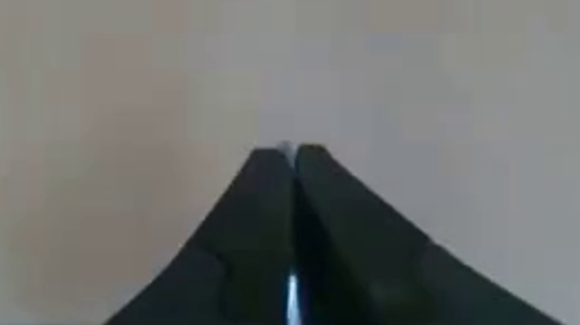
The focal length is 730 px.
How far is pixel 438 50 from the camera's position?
0.155m

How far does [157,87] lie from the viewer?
0.148 meters

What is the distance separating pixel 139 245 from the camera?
0.149m

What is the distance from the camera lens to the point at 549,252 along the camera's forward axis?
0.160 metres

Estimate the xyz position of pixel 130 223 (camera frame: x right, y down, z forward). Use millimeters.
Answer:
(-33, 12, 149)

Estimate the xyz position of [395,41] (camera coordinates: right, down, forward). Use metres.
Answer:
(0.022, -0.026, 0.154)

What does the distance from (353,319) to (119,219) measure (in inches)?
3.27

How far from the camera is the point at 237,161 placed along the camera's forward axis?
0.494 ft

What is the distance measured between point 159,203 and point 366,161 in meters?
0.044

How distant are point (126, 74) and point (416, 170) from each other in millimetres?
64

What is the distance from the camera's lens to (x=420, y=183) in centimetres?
15.6

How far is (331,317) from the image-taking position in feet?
0.280

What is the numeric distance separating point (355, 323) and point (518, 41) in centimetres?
10.1

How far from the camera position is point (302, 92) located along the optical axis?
152mm

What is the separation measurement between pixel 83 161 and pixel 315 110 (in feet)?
0.161

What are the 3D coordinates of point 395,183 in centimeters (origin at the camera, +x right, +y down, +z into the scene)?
(2.2, 0.4, 15.5)

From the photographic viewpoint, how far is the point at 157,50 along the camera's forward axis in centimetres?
14.8

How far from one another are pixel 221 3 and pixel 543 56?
70 mm
